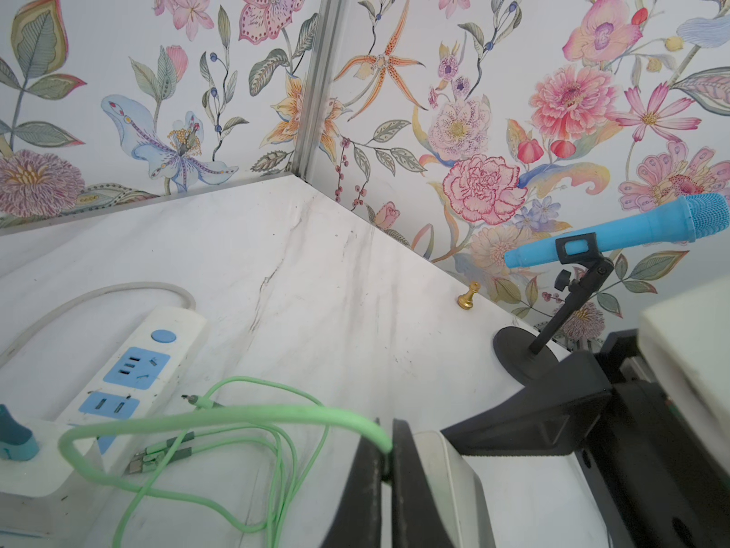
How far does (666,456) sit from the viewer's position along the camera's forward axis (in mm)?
99

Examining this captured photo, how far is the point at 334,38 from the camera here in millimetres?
641

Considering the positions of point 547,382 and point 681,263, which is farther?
point 681,263

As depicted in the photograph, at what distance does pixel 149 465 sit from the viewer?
0.828 feet

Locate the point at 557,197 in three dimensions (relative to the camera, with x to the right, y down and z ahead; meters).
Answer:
(0.358, -0.133, 0.539)

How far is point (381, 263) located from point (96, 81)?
1.459 ft

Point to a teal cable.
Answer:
(7, 431)

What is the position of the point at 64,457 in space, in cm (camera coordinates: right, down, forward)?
(-14.9, 8.5, 16.8)

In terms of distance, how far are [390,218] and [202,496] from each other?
588 mm

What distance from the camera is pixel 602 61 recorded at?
0.45 meters

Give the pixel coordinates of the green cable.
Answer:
(239,414)

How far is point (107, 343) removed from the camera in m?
0.32

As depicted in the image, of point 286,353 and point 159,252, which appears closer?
point 286,353

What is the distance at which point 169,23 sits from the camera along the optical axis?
0.43m

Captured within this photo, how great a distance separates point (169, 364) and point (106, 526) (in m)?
0.10

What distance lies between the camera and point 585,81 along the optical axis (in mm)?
463

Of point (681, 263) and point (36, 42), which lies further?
point (681, 263)

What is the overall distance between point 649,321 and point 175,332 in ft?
1.15

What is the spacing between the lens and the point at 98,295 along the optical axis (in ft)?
1.14
